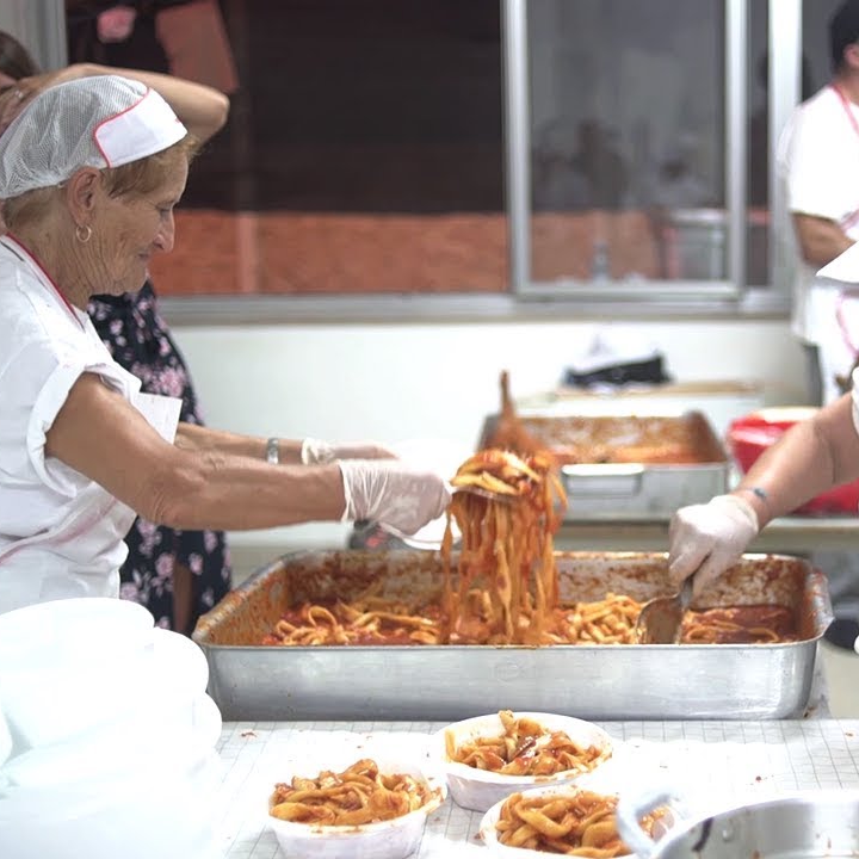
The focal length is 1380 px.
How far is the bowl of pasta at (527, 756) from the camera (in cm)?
191.5
